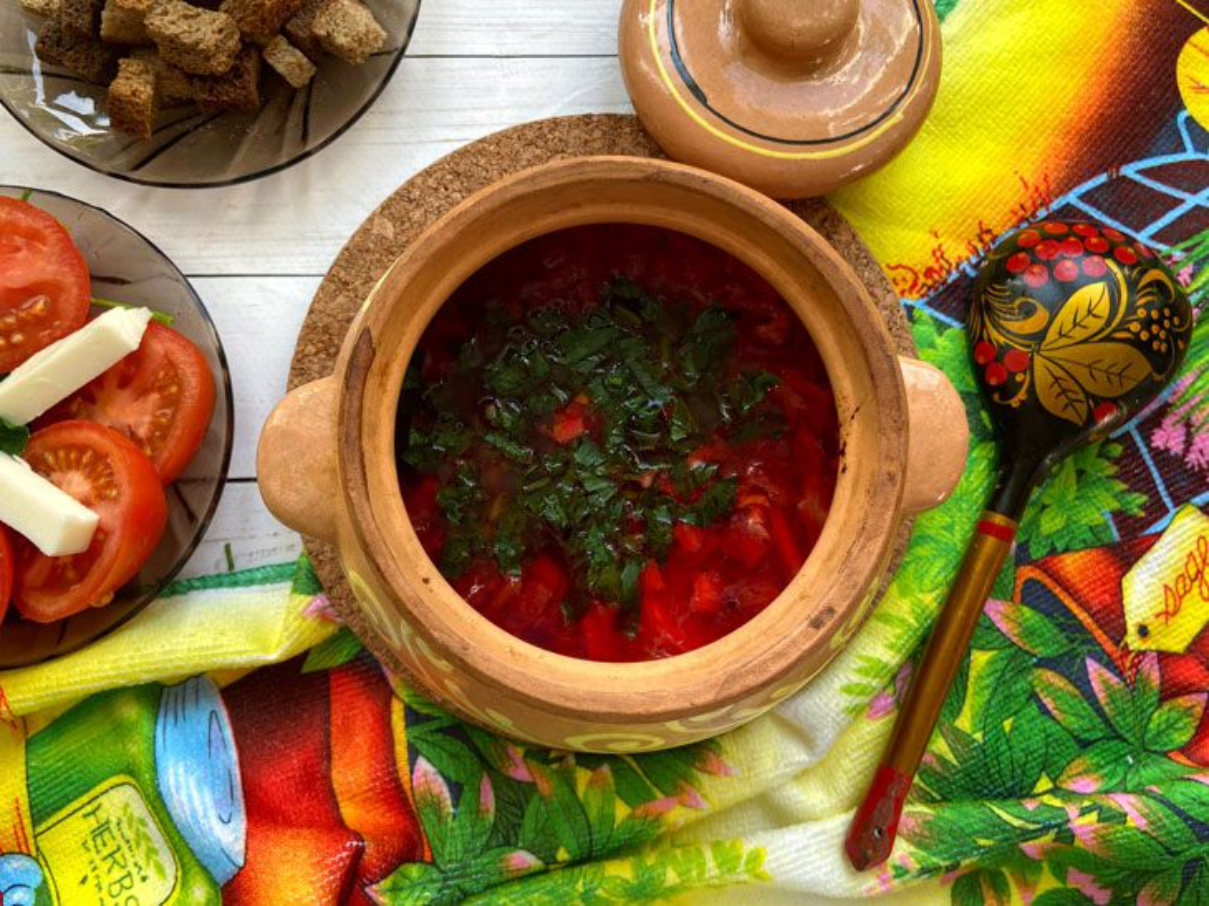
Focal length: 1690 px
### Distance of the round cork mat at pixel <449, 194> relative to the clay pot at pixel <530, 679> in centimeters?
18.1

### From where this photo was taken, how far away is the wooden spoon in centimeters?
55.7

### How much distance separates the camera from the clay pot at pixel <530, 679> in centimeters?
45.6

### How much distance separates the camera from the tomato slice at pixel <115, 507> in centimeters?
52.6

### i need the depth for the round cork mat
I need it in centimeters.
55.8

